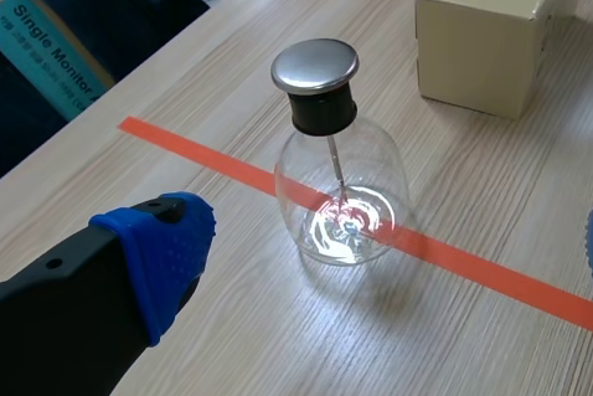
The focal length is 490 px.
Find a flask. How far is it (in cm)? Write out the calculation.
Location: (340, 176)
Edge pixels: (275, 166), (390, 137)
Apparent span = sqrt((390 - 275)^2 + (166 - 137)^2) = 119 px
Physical span: about 7.9 cm
Distance = focal length * physical span / apparent span = 490 * 7.9 / 119 = 32.5 cm
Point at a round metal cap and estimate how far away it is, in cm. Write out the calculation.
Location: (315, 66)
Edge pixels: (272, 67), (357, 67)
Apparent span = 357 - 272 = 85 px
Physical span: about 4.8 cm
Distance = focal length * physical span / apparent span = 490 * 4.8 / 85 = 27.7 cm
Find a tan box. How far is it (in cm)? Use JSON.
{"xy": [486, 10], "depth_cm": 36.7}
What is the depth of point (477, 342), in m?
0.316
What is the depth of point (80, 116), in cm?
53.7
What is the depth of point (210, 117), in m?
0.500
